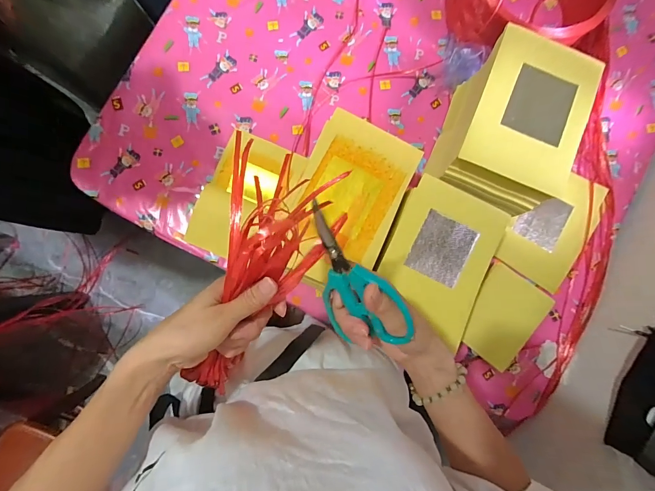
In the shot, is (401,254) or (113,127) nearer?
(401,254)

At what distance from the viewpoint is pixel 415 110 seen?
0.670m

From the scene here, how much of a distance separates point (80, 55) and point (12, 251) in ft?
3.115

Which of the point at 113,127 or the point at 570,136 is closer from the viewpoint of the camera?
the point at 570,136

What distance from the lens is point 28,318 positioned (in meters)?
1.004

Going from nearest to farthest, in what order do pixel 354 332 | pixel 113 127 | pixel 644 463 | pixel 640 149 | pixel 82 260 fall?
pixel 354 332
pixel 644 463
pixel 113 127
pixel 640 149
pixel 82 260

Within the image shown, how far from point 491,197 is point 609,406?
360mm

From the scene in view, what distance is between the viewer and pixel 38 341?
3.842ft

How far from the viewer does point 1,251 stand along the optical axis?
4.313 feet

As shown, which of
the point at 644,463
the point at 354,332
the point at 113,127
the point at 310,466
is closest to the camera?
the point at 310,466

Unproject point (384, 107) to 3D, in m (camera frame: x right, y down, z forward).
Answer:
(0.112, -0.272, 0.670)

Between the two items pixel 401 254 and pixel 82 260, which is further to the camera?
pixel 82 260

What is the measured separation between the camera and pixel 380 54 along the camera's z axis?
0.677 metres

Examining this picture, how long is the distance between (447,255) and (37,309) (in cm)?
121.1

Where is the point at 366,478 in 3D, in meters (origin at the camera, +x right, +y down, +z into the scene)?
(0.024, 0.147, 0.215)

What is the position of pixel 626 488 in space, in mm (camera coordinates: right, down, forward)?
(358, 292, 408)

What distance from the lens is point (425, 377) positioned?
0.344 meters

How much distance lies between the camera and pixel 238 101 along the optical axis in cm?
65.2

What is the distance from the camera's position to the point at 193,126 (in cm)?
64.1

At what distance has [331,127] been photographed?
53.3 centimetres

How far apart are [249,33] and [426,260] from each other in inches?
21.53

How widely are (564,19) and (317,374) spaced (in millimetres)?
823

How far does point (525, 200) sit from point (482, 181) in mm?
73
